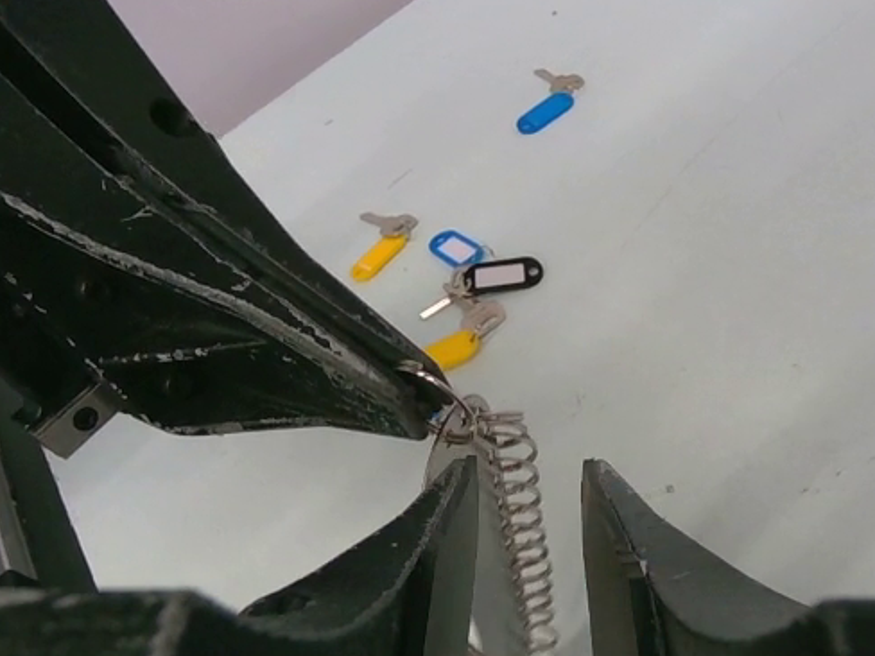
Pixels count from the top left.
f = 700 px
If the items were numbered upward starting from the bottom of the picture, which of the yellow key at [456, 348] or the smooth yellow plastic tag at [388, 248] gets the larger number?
The smooth yellow plastic tag

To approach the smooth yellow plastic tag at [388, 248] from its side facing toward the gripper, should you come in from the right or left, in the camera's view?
Right

